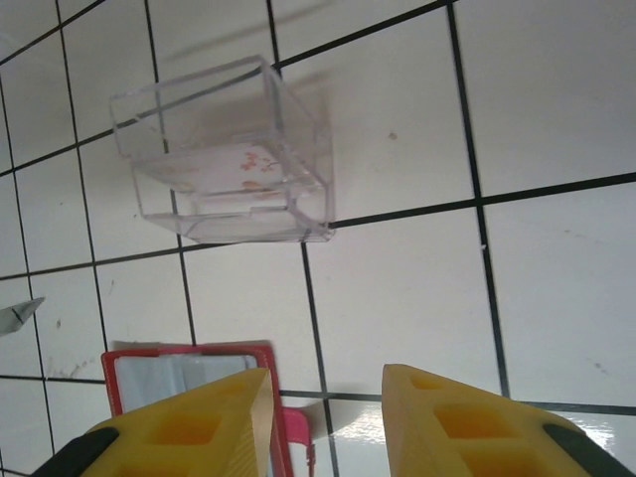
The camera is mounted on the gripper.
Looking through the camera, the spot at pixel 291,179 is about 21.9 centimetres away.
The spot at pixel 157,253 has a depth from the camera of 29.1 centimetres.
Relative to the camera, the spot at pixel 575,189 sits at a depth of 17.3 centimetres.
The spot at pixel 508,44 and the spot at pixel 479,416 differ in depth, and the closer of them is the spot at pixel 479,416.
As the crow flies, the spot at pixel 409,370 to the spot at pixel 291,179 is 15.3 centimetres.
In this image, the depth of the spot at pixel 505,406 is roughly 6.7 centimetres.
